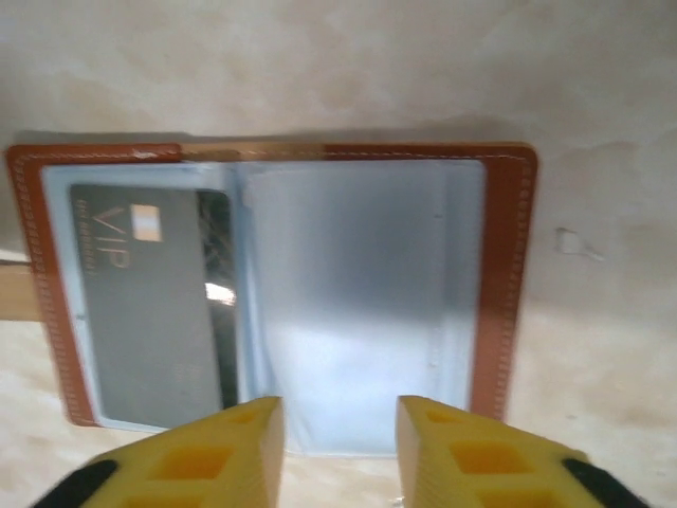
Question: Distance from the dark grey credit card located at (143, 307) to the point at (255, 95) (metres)?
Answer: 0.075

Question: Is the point at (381, 184) or the dark grey credit card located at (143, 307) the nearer one?
Answer: point at (381, 184)

Question: Where along the depth axis is the point at (86, 97), counting from the camera (metres)?
Answer: 0.127

Question: Could you tell me how far apart the point at (285, 320) and the point at (615, 312) really are (metres)?
Answer: 0.101

Question: Can you tell how far the point at (255, 95) is from the camera (metres)?
Answer: 0.121

